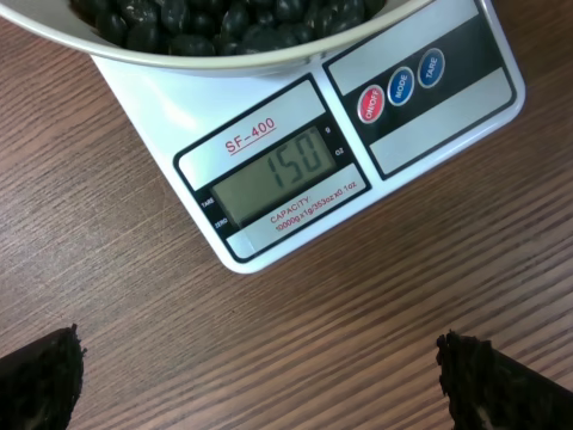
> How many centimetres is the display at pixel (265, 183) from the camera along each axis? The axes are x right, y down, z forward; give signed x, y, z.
-0.2, -1.4, 16.5
